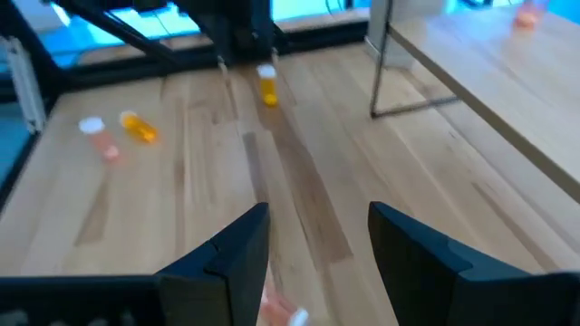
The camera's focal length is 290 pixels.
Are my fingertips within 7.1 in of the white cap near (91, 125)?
No.
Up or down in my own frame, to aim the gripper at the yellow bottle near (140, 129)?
Down.
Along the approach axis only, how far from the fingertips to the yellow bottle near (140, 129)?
Approx. 35 cm.
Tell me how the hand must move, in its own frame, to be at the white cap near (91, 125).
Left 28 cm / down 3 cm / forward 28 cm.
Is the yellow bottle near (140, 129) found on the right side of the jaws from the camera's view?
No.
